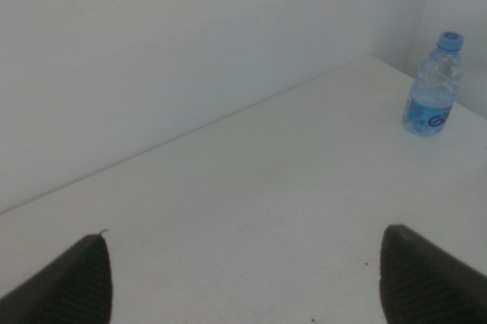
Any idea how wide the bottle is?
6.1 centimetres
The bottle, length end to end?
16.0 centimetres
Depth to the bottle, please.
65.4 centimetres
